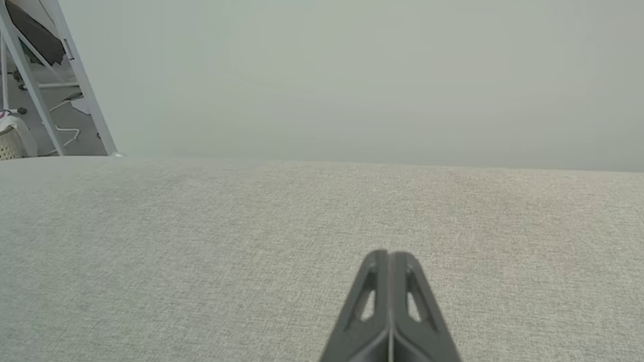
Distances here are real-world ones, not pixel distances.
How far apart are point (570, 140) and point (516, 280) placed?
380 mm

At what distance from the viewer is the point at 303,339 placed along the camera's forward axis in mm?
237

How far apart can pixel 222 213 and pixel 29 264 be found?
14.0 centimetres

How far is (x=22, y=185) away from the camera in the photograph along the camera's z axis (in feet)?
1.573

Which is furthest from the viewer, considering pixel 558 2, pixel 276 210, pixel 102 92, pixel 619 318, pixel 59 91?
pixel 59 91

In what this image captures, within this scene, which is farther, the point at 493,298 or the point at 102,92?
the point at 102,92

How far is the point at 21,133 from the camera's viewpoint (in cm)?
142.8

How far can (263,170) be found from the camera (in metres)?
0.446

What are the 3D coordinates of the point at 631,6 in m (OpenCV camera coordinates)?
(0.344, -0.196, 0.471)

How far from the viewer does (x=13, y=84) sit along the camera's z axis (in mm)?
2273

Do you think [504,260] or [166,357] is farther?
[504,260]

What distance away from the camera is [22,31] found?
2259 mm

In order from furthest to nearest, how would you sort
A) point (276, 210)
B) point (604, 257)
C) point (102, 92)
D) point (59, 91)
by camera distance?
point (59, 91), point (102, 92), point (276, 210), point (604, 257)

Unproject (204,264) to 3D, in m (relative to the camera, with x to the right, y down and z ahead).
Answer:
(-0.079, 0.057, 0.308)

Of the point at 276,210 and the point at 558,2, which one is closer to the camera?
the point at 276,210

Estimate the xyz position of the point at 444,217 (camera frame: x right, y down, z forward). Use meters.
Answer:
(0.093, 0.028, 0.330)

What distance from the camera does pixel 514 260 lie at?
27.6 centimetres

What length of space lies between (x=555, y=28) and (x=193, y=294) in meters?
0.490

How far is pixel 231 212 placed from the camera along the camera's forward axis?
36.6 cm

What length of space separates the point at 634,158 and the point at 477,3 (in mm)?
285

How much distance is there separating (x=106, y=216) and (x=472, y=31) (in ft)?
1.472

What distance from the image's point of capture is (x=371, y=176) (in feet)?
1.336

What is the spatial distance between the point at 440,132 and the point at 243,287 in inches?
16.61
